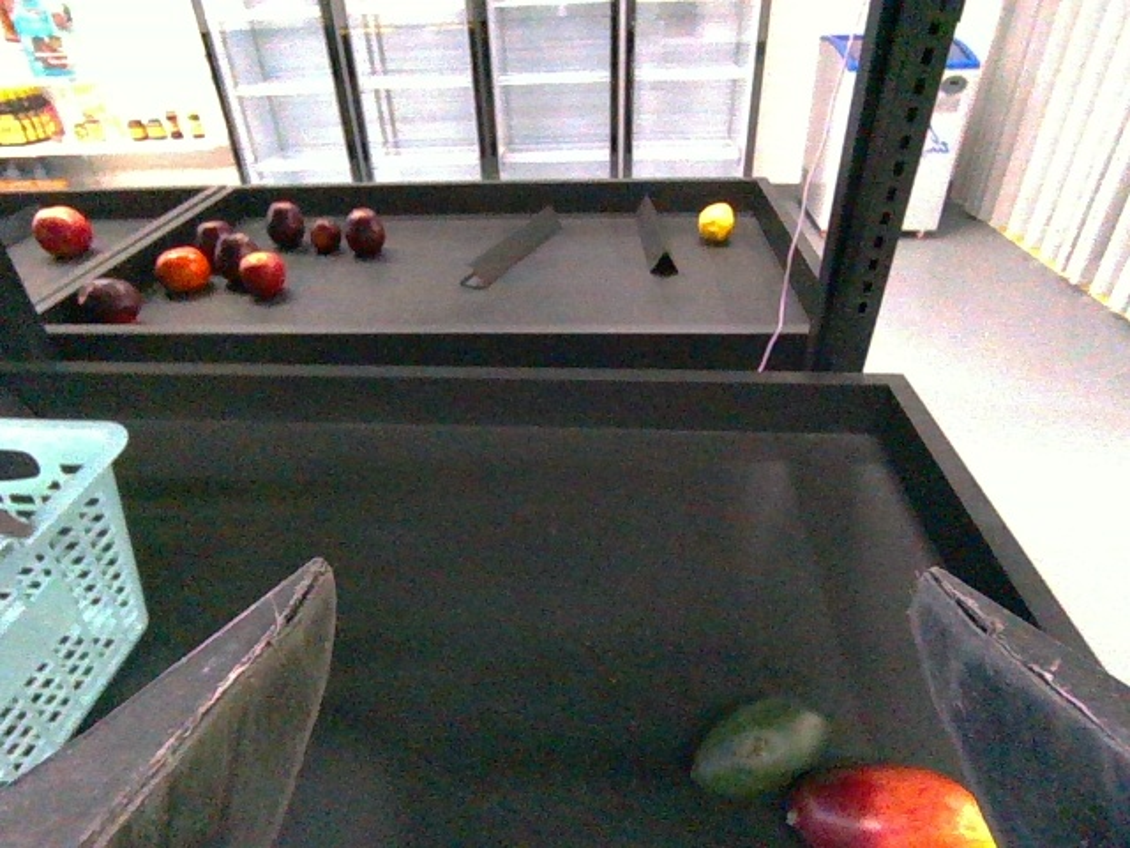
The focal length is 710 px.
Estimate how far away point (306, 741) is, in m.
0.09
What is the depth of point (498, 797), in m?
0.48
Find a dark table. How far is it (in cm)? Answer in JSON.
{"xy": [583, 548], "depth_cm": 68.2}
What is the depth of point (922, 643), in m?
0.10
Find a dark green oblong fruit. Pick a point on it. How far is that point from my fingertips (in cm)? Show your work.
Where the fingertips would meet: pixel (620, 590), depth ≈ 10.0 cm
Dark green oblong fruit: pixel (760, 746), depth ≈ 45.9 cm
Forward = object depth - fingertip depth = 45.9 - 10.0 = 35.9 cm
Right of the fingertips ≈ 12.0 cm
Down from the fingertips ≈ 18.3 cm
Distance = √(forward² + right² + down²) = √(35.9² + 12.0² + 18.3²) = 42.0 cm
